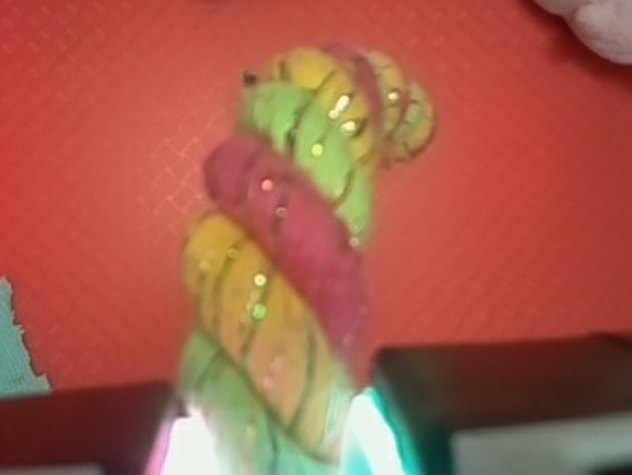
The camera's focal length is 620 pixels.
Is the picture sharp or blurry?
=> Blurry
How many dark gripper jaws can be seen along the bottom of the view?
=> Two
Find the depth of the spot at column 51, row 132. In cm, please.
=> 26.3
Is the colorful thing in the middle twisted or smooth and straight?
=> Twisted, with a curled end
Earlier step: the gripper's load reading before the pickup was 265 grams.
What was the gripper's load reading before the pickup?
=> The load reading before the pickup was 265 grams.
